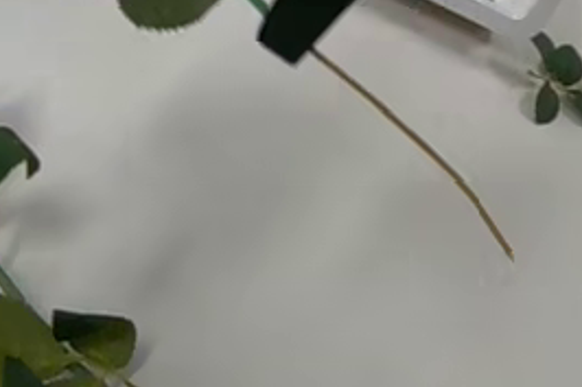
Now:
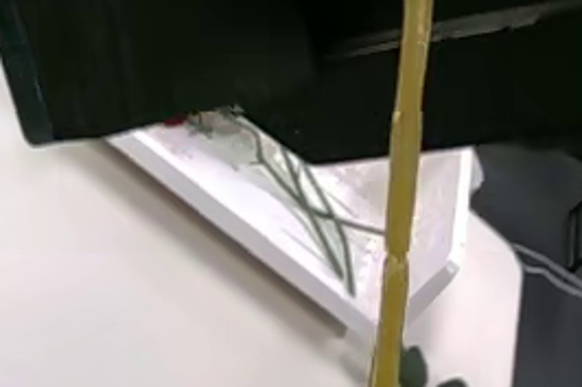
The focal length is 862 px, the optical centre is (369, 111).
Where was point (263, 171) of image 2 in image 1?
out of view
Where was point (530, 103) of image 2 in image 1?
moved
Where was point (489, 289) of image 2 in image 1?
out of view
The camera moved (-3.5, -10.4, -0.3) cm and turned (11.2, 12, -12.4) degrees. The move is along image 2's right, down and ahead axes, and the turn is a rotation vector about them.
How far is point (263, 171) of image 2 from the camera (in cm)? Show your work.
Match in image 1: out of view, so can't triangulate
Depth by eye ~ 84.6 cm
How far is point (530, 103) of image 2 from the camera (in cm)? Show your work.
Match in image 1: it moved, so can't triangulate
Depth by eye ~ 14.1 cm
